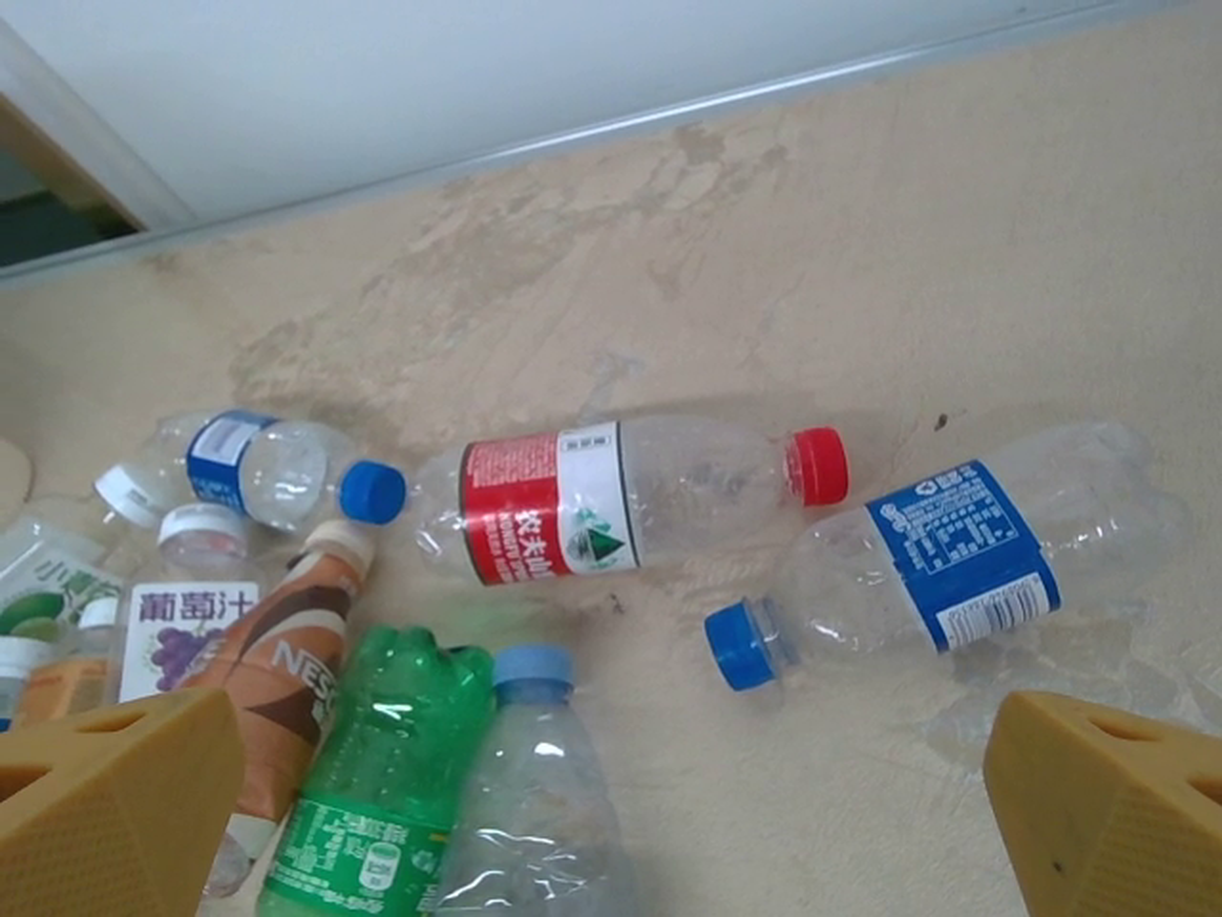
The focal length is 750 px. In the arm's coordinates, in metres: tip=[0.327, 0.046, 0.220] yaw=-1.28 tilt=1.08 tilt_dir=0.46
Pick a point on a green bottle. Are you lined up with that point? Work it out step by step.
Green bottle: at (371, 822)
Going straight down, the gripper lands at: (795, 872)
Offset right in the image ≈ -0.136 m
Offset up in the image ≈ 0.014 m
Image right, in the arm's axes = (cos(yaw), sin(yaw)) = (cos(-1.28), sin(-1.28)) = (0.287, -0.958)
Image up, in the arm's axes = (-sin(yaw), cos(yaw)) = (0.958, 0.287)
Move = offset right × image right + offset up × image up = -0.136 × (0.287, -0.958) + 0.014 × (0.958, 0.287) = (-0.026, 0.134) m
Goal = tip + move = (0.327, 0.046) + (-0.026, 0.134) = (0.301, 0.180) m
Distance to move = √((-0.026)² + 0.134²) = 0.136 m
Lined up (within 0.02 m)? 0.136 ≥ 0.02, so no
